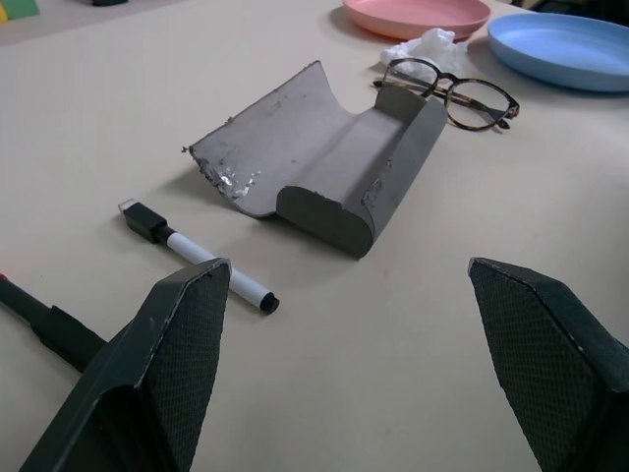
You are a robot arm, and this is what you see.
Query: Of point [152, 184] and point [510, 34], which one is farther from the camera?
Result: point [510, 34]
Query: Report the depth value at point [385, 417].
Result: about 0.148 meters
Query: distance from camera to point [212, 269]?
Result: about 0.092 meters
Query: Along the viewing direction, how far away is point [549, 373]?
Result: about 0.068 meters
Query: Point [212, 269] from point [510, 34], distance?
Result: about 0.547 meters
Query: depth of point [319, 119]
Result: about 0.318 meters
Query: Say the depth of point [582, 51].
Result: about 0.471 meters
